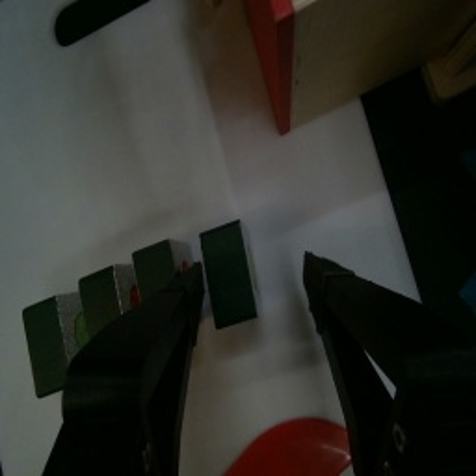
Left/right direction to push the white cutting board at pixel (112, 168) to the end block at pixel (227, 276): right.
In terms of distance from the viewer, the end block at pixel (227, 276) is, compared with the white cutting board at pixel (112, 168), closer.
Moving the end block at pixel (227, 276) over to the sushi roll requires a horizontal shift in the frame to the left.
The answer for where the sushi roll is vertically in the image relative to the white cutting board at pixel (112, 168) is down.
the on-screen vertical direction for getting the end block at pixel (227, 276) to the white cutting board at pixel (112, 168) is up
